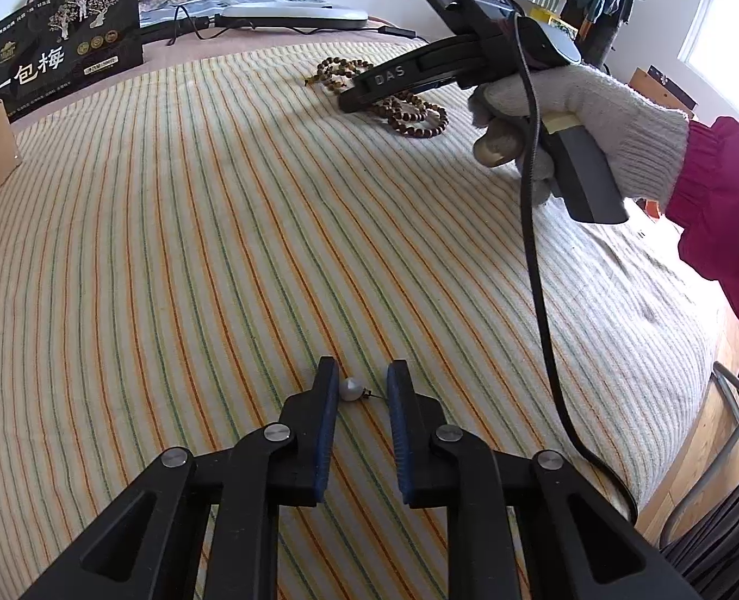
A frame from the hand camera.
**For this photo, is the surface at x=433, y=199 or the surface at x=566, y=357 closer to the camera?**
surface at x=566, y=357

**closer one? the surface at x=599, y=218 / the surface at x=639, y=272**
surface at x=599, y=218

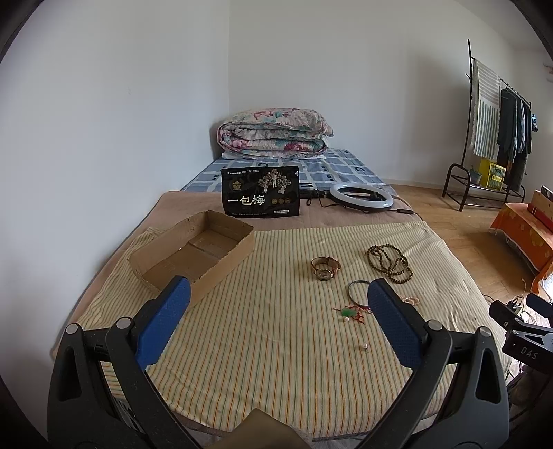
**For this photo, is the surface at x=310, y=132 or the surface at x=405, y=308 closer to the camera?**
surface at x=405, y=308

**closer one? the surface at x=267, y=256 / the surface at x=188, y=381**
surface at x=188, y=381

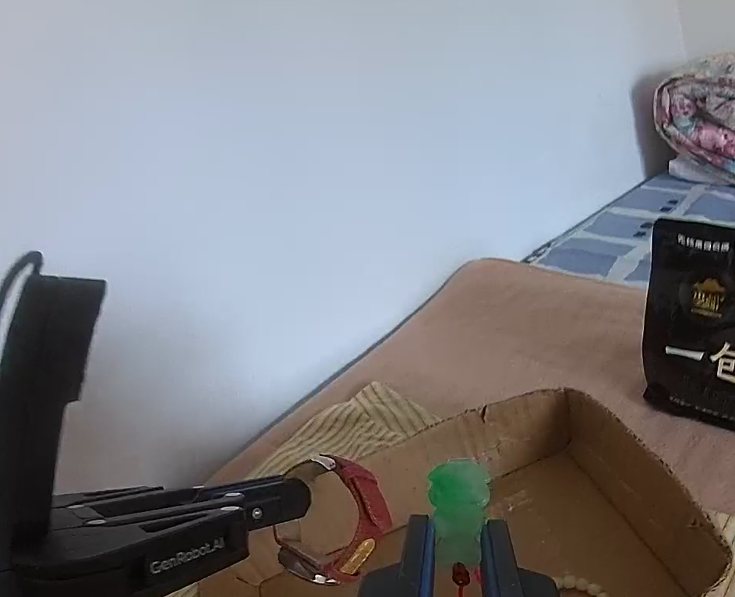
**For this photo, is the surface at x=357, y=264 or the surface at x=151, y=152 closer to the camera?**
surface at x=151, y=152

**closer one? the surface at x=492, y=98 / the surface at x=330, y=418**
surface at x=330, y=418

